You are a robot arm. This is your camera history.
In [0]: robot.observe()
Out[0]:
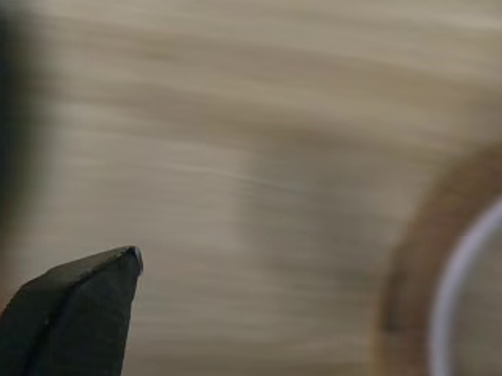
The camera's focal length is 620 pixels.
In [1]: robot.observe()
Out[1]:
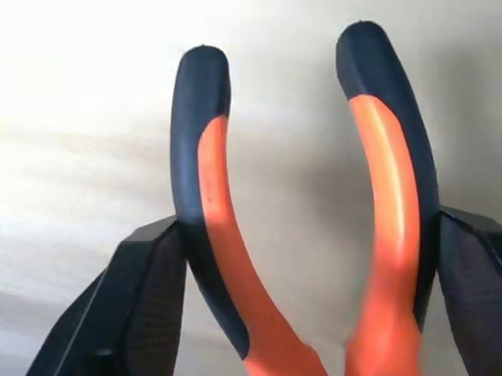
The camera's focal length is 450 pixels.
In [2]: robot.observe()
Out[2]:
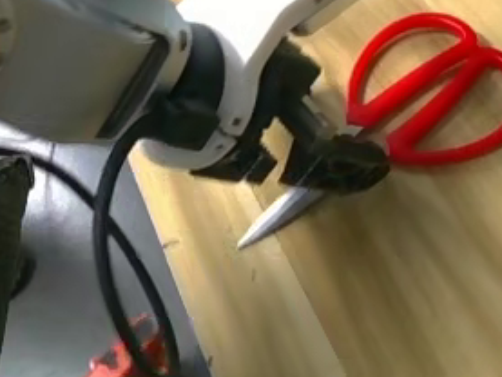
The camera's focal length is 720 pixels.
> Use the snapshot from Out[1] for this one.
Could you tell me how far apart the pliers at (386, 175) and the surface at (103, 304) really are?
58 millimetres
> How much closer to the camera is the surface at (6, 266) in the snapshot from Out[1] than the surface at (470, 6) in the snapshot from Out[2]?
226 millimetres
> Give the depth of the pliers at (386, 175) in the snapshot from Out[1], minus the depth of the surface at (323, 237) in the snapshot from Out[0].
-57 millimetres
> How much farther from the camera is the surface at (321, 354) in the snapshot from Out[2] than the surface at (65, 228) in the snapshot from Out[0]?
173 millimetres
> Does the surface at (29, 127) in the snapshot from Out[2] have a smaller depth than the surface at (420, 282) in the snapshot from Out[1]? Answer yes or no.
no
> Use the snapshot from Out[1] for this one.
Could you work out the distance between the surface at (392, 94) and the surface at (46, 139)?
135 millimetres
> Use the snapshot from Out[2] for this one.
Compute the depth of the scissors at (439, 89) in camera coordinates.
371 millimetres
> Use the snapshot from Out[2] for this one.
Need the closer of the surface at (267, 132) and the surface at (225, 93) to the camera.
the surface at (225, 93)
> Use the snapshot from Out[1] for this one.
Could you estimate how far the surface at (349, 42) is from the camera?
94 millimetres
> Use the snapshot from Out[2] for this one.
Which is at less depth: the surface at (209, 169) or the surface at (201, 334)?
the surface at (209, 169)
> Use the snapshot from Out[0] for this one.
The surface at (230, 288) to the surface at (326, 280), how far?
22 millimetres
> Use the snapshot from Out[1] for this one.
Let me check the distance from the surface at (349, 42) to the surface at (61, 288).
133 millimetres
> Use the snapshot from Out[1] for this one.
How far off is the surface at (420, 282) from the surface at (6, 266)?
147 millimetres
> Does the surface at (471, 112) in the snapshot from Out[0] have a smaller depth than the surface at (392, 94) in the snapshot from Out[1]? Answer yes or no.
no
